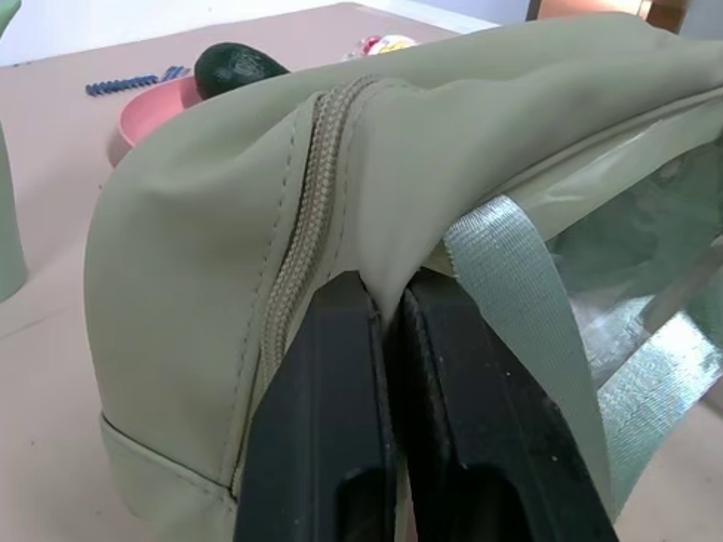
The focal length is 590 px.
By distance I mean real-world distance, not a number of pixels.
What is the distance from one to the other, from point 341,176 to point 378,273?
0.82 inches

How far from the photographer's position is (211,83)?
0.446 meters

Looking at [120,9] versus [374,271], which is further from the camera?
[120,9]

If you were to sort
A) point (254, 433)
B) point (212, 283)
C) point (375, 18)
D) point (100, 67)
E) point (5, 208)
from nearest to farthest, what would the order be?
point (254, 433), point (212, 283), point (5, 208), point (100, 67), point (375, 18)

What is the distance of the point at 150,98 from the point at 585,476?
0.476 m

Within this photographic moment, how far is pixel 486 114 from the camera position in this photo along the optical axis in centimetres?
10.6

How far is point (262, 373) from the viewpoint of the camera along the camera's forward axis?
0.390 feet

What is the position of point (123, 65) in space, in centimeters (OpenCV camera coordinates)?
(-24.6, -21.3, 58.5)

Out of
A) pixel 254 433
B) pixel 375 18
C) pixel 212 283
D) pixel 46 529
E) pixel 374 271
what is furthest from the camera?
pixel 375 18

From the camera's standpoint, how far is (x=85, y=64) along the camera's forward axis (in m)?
0.578

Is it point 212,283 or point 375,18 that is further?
point 375,18

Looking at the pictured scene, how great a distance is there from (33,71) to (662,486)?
61.1 cm

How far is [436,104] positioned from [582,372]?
6.0 centimetres

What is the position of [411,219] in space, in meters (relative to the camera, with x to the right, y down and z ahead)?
(0.008, -0.009, 0.097)

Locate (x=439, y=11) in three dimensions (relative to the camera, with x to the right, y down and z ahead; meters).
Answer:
(0.116, -0.390, 0.870)

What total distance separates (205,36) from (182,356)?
0.651 meters

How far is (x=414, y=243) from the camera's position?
0.096 meters

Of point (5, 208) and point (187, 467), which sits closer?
point (187, 467)

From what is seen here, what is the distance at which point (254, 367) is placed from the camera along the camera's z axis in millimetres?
120

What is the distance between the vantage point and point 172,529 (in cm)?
14.3

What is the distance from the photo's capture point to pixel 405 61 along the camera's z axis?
13.3cm

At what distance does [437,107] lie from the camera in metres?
0.107
